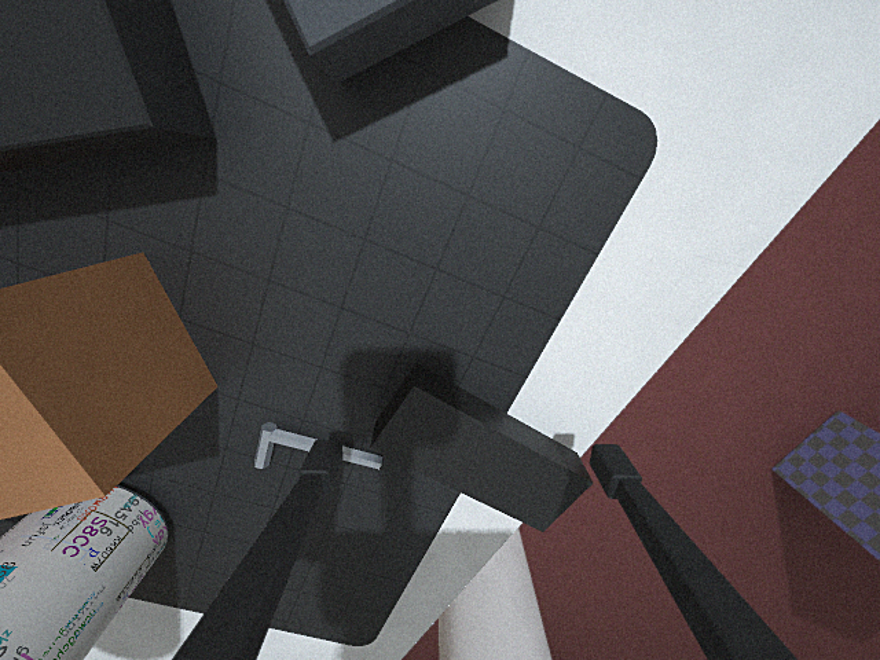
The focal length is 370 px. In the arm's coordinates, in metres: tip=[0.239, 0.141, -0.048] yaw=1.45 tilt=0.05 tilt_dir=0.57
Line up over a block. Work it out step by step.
Block: at (479, 450)
Spot straight below the gripper: (464, 435)
Error right in the picture ≈ 0.006 m
Error up in the picture ≈ -0.007 m
Picture right, in the arm's axes = (cos(yaw), sin(yaw)) = (cos(1.45), sin(1.45)) = (0.121, 0.993)
Picture up, in the arm's axes = (-sin(yaw), cos(yaw)) = (-0.993, 0.121)
Move = error right · picture right + error up · picture up = 0.006 · (0.121, 0.993) + (-0.007) · (-0.993, 0.121) = (0.008, 0.005) m
New position = tip + move = (0.239, 0.141) + (0.008, 0.005) = (0.247, 0.146) m
Distance to move = √(0.008² + 0.005²) = 0.009 m
Lined up before the move (within 0.02 m)? 0.009 < 0.02, so yes
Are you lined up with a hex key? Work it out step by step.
Hex key: at (304, 442)
Spot straight below the gripper: (464, 435)
Error right in the picture ≈ -0.067 m
Error up in the picture ≈ -0.013 m
Picture right, in the arm's axes = (cos(yaw), sin(yaw)) = (cos(1.45), sin(1.45)) = (0.121, 0.993)
Picture up, in the arm's axes = (-sin(yaw), cos(yaw)) = (-0.993, 0.121)
Move = error right · picture right + error up · picture up = -0.067 · (0.121, 0.993) + (-0.013) · (-0.993, 0.121) = (0.005, -0.068) m
New position = tip + move = (0.239, 0.141) + (0.005, -0.068) = (0.244, 0.073) m
Distance to move = √(0.005² + (-0.068)²) = 0.068 m
Lined up (within 0.02 m)? 0.068 ≥ 0.02, so no
